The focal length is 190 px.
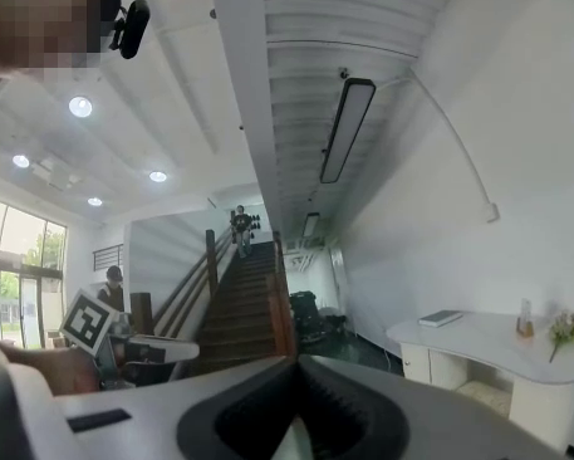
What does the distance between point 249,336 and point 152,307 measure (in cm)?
133.1

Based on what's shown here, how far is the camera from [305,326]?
3440mm

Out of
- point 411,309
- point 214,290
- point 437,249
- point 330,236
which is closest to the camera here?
point 437,249

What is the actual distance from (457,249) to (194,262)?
3.471 metres

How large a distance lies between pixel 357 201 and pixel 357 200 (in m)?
0.019

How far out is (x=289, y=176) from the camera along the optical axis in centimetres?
259.3

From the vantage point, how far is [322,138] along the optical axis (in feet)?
6.535

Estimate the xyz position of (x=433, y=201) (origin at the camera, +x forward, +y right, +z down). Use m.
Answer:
(1.253, 1.128, -0.256)

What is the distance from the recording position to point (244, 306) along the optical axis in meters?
2.991

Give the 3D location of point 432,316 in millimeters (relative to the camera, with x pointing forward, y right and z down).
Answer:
(989, 988, 548)

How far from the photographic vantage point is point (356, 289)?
10.211ft

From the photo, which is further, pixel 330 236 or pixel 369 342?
pixel 330 236

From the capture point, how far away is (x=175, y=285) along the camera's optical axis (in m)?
2.294

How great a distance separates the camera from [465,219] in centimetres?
96.4

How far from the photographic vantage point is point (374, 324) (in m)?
2.405

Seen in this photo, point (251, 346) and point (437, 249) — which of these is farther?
point (251, 346)

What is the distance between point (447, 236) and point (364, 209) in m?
1.450

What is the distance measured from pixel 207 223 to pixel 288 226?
184.2 centimetres

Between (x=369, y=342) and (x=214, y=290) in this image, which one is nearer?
(x=369, y=342)

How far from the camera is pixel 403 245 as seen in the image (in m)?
1.706

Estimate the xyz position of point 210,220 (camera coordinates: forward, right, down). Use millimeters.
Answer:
(4440, -1841, -257)

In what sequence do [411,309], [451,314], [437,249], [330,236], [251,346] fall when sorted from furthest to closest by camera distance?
1. [330,236]
2. [251,346]
3. [411,309]
4. [437,249]
5. [451,314]

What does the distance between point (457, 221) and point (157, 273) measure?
9.778 feet
